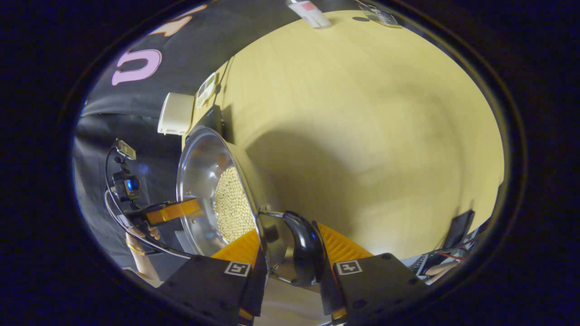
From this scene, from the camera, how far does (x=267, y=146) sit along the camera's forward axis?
19.5cm

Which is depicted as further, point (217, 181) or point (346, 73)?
point (217, 181)

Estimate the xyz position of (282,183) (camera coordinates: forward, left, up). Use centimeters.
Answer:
(18.3, 1.1, -2.4)

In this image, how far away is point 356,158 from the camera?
0.440 ft

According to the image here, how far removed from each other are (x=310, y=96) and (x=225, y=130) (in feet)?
0.59

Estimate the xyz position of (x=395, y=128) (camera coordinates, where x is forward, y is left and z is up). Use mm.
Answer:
(109, -101, 41)

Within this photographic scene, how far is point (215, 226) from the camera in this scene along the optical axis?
0.24 meters

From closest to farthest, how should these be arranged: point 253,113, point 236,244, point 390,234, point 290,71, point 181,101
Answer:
point 236,244 → point 390,234 → point 290,71 → point 253,113 → point 181,101

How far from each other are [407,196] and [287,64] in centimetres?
24.9

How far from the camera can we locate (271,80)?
0.19m

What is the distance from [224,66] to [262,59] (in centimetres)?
16.5

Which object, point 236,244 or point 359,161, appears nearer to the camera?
point 236,244

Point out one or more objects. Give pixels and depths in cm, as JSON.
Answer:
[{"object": "pot", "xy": [204, 181], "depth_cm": 24.1}]

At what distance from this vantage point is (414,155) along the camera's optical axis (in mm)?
100

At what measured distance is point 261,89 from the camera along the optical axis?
199 millimetres

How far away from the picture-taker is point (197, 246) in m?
0.20

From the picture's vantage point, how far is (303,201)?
0.17 meters

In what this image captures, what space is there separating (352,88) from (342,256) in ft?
0.58
